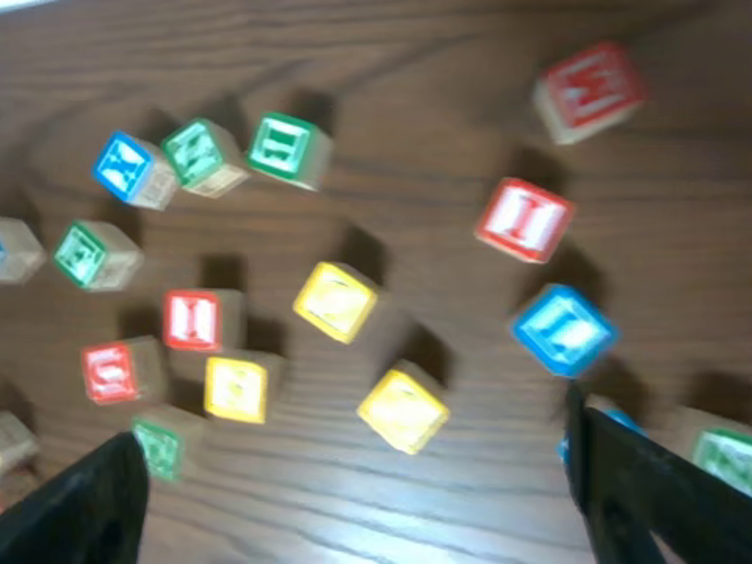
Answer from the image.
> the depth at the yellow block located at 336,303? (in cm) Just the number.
24.9
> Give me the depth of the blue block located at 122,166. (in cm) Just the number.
28.1
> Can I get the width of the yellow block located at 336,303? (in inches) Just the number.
1.4
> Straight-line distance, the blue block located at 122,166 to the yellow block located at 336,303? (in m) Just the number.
0.144
